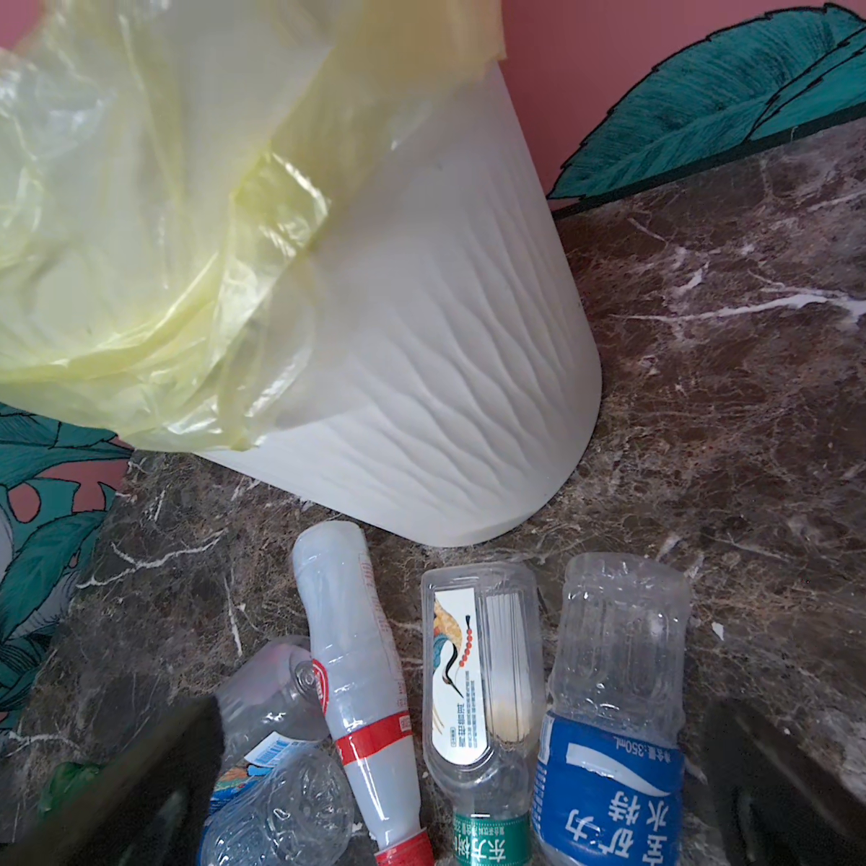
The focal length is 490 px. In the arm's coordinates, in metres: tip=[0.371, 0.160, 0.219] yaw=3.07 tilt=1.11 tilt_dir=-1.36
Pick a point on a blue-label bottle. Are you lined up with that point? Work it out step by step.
Blue-label bottle: at (611, 750)
Where the gripper would land, going straight down: (636, 753)
Gap right in the image ~ -0.009 m
Gap up in the image ~ 0.001 m
Image right, in the arm's axes = (cos(yaw), sin(yaw)) = (cos(3.07), sin(3.07)) = (-0.997, 0.072)
Image up, in the arm's axes = (-sin(yaw), cos(yaw)) = (-0.072, -0.997)
Move = gap right * image right + gap up * image up = -0.009 * (-0.997, 0.072) + 0.001 * (-0.072, -0.997) = (0.009, -0.002) m
Target = tip + move = (0.371, 0.160) + (0.009, -0.002) = (0.380, 0.158) m
Distance to move = sqrt(0.009**2 + (-0.002)**2) = 0.009 m
Lined up (within 0.02 m)? 0.009 < 0.02, so yes
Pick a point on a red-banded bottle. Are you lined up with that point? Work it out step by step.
Red-banded bottle: at (364, 674)
Where the gripper would land, going straight down: (636, 753)
Gap right in the image ~ -0.156 m
Gap up in the image ~ 0.042 m
Image right, in the arm's axes = (cos(yaw), sin(yaw)) = (cos(3.07), sin(3.07)) = (-0.997, 0.072)
Image up, in the arm's axes = (-sin(yaw), cos(yaw)) = (-0.072, -0.997)
Move = gap right * image right + gap up * image up = -0.156 * (-0.997, 0.072) + 0.042 * (-0.072, -0.997) = (0.153, -0.053) m
Target = tip + move = (0.371, 0.160) + (0.153, -0.053) = (0.524, 0.107) m
Distance to move = sqrt(0.153**2 + (-0.053)**2) = 0.162 m
Lined up (within 0.02 m)? 0.162 >= 0.02, so no
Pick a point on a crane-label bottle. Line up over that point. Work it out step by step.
Crane-label bottle: at (480, 674)
Where the gripper would land, going straight down: (636, 753)
Gap right in the image ~ -0.070 m
Gap up in the image ~ 0.033 m
Image right, in the arm's axes = (cos(yaw), sin(yaw)) = (cos(3.07), sin(3.07)) = (-0.997, 0.072)
Image up, in the arm's axes = (-sin(yaw), cos(yaw)) = (-0.072, -0.997)
Move = gap right * image right + gap up * image up = -0.070 * (-0.997, 0.072) + 0.033 * (-0.072, -0.997) = (0.067, -0.038) m
Target = tip + move = (0.371, 0.160) + (0.067, -0.038) = (0.438, 0.122) m
Distance to move = sqrt(0.067**2 + (-0.038)**2) = 0.077 m
Lined up before the move (within 0.02 m)? 0.077 >= 0.02, so no
